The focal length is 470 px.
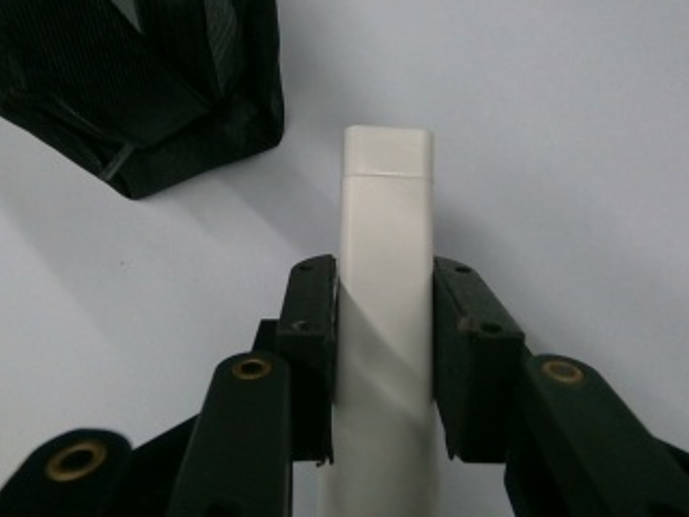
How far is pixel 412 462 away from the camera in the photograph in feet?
0.262

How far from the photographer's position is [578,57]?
0.157m

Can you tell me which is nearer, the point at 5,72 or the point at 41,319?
the point at 5,72

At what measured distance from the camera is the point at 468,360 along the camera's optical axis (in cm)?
7.2

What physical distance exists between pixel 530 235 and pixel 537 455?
0.091 m

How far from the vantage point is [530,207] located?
0.145 meters

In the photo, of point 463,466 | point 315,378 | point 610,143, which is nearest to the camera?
point 315,378

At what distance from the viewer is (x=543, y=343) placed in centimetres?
13.6

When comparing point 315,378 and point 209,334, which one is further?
point 209,334

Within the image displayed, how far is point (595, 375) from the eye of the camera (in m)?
0.068

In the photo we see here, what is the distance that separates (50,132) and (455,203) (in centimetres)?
11.1

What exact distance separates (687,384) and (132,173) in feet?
0.558

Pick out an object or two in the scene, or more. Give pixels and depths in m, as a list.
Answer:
- slim white bar (388, 259): 0.091 m

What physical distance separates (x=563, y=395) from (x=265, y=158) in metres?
0.117

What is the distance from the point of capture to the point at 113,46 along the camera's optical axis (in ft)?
0.279

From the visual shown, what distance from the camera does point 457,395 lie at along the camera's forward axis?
0.248 ft

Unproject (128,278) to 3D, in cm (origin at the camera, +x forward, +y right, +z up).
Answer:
(14.5, -6.8, -0.6)

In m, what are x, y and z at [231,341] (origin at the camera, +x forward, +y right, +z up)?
(0.139, -0.034, -0.025)
